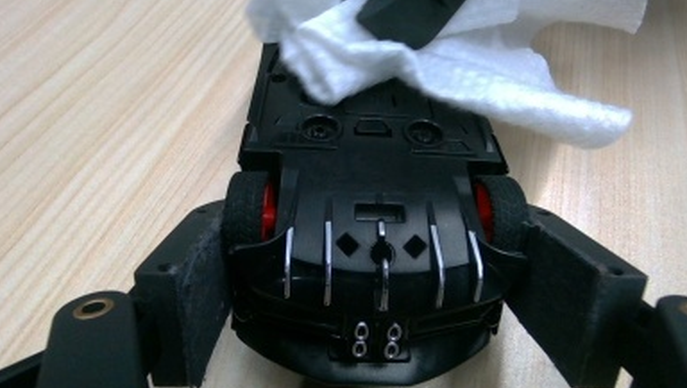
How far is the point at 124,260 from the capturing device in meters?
0.125

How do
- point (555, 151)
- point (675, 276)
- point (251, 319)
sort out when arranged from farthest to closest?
1. point (555, 151)
2. point (675, 276)
3. point (251, 319)

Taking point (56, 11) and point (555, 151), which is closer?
point (555, 151)

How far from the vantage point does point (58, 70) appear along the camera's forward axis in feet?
0.590

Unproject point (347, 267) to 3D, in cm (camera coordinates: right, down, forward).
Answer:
(0.1, 1.3, 7.0)

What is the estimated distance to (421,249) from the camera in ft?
0.239

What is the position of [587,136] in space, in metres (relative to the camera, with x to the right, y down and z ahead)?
(0.064, -0.015, 0.103)

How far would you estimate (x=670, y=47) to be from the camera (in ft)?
0.559

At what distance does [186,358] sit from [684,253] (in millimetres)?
141

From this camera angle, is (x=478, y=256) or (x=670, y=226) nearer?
(x=478, y=256)

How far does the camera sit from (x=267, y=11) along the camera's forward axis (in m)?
0.117

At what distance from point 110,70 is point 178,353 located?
16.3 centimetres

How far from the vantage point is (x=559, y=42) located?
0.576 feet

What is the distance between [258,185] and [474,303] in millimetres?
48

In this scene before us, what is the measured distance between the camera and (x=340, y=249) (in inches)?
2.84

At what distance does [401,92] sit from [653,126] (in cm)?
11.0

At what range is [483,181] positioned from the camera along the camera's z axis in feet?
0.273

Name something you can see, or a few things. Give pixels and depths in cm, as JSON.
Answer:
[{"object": "black toy car", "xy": [369, 253], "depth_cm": 7.2}, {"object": "wipe", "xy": [455, 56], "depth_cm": 11.8}]
